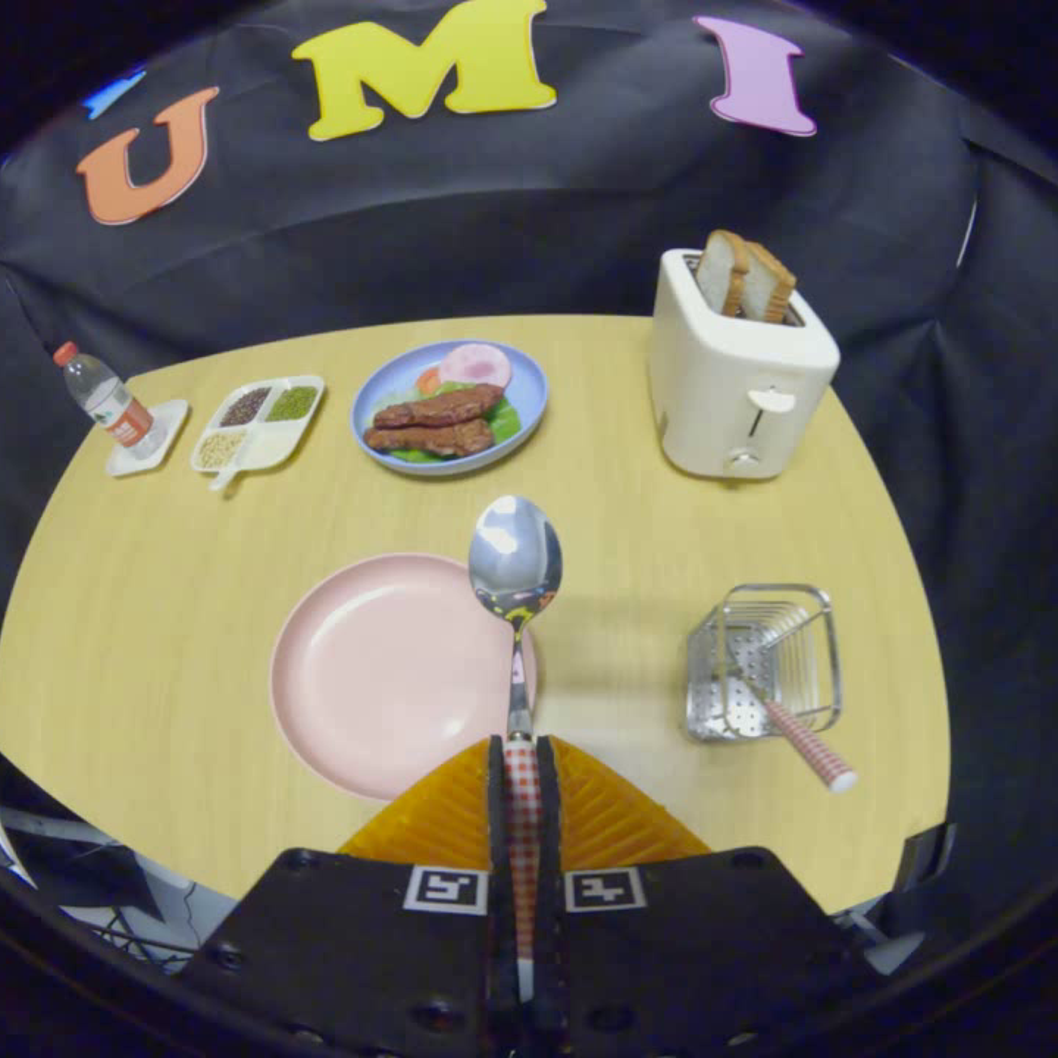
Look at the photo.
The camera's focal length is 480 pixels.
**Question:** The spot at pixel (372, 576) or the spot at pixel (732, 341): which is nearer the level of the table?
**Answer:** spot at pixel (372, 576)

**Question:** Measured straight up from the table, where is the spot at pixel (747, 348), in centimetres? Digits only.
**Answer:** 16.8

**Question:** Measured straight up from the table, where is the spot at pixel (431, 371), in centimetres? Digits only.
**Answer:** 1.9

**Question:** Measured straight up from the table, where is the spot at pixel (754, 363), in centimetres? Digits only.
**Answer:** 16.0

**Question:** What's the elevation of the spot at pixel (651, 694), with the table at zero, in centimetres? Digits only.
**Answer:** 0.0

